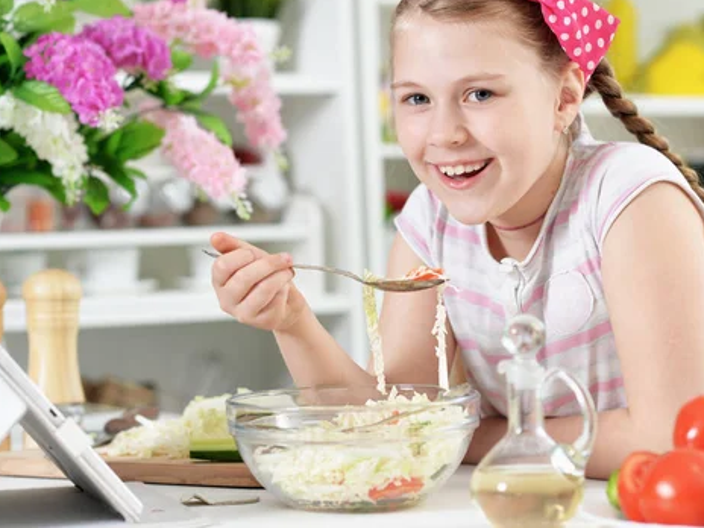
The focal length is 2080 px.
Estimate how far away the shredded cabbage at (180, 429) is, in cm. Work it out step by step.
Endpoints: (101, 448), (236, 448)
Physical size ~ 13.6 cm
Size in the image = 236 - 101 = 135 px
Distance = focal length * physical size / size in the image = 2080 * 13.6 / 135 = 209.5 cm
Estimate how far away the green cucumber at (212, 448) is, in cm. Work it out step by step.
Endpoints: (188, 450), (238, 450)
Physical size ~ 4.8 cm
Size in the image = 238 - 188 = 50 px
Distance = focal length * physical size / size in the image = 2080 * 4.8 / 50 = 199.7 cm
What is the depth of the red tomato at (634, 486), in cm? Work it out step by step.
Endpoints: (645, 450), (628, 519)
Physical size ~ 5.5 cm
Size in the image = sqrt((645 - 628)**2 + (519 - 450)**2) = 71 px
Distance = focal length * physical size / size in the image = 2080 * 5.5 / 71 = 161.1 cm
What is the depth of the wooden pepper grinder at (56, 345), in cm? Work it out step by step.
Endpoints: (52, 269), (54, 403)
Physical size ~ 14.9 cm
Size in the image = sqrt((54 - 52)**2 + (403 - 269)**2) = 134 px
Distance = focal length * physical size / size in the image = 2080 * 14.9 / 134 = 231.3 cm
